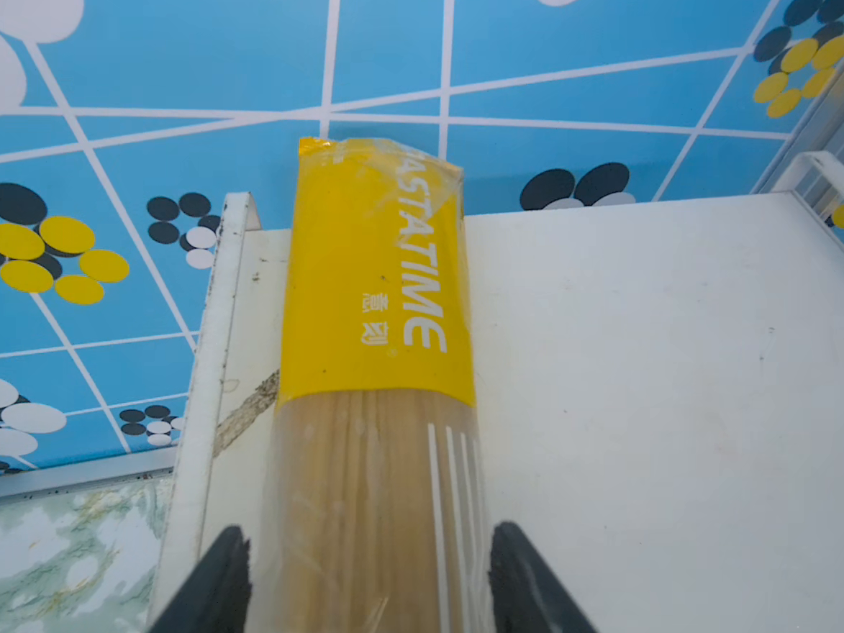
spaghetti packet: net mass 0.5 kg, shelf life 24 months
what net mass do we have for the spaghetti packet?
The spaghetti packet's net mass is given as 0.5 kg.
Verify: width of the yellow pack at pixel (376, 273) > 10cm? Write 1 for yes and 0 for no.
0
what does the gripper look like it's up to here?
It looks like it's lining up to grasp, or handling, the packet of spaghetti on the white surface.
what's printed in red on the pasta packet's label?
The printing on the label is white, not red, and the visible part reads "ASTATIME" with Chinese characters next to it.
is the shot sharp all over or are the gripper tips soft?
gripper tips blurry, the rest fairly sharp
